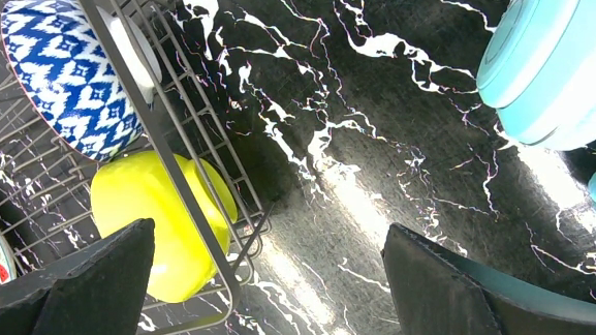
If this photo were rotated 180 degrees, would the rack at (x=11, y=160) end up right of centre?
yes
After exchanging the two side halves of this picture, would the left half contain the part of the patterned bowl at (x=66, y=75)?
no
